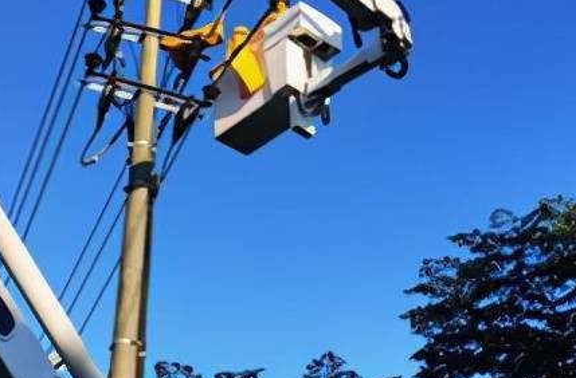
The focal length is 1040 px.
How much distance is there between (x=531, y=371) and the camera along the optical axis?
20.3ft

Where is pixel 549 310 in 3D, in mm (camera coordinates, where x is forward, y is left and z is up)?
(6411, -1548, -722)

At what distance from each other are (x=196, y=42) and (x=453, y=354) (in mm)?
4129

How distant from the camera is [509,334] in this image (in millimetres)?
6398

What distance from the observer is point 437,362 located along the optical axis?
260 inches

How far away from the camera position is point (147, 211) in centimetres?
942

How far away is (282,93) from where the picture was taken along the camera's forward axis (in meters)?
6.88

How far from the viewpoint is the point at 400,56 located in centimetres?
668

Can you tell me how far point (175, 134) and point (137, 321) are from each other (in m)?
2.03

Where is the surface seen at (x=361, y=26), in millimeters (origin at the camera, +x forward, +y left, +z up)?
(7236, -501, 1124)

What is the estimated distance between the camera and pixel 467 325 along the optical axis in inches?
260

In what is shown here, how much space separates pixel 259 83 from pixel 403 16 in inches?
41.3

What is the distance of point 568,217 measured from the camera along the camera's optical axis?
6984mm

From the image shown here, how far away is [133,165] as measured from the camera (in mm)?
9745

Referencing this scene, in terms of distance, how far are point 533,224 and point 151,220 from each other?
383 centimetres

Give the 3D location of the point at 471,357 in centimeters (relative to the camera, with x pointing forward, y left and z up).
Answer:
(648, -110, -102)

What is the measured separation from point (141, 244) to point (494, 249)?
3518 millimetres
